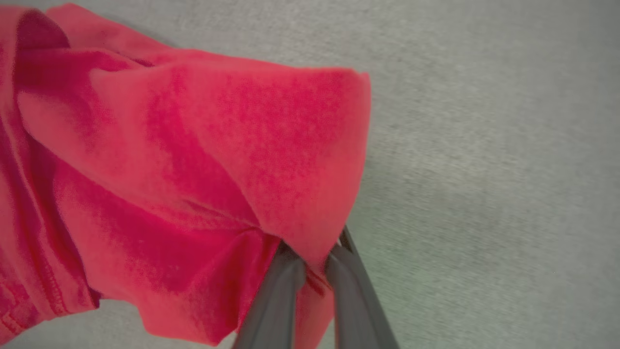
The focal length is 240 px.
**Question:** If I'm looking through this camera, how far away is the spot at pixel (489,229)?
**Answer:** 14.9cm

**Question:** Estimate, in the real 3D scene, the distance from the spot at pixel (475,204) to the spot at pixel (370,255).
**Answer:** 7.6cm

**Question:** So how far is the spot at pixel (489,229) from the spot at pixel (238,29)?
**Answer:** 21.6cm

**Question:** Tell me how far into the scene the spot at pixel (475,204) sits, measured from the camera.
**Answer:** 15.1cm

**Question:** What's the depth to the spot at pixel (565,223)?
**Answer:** 15.0cm

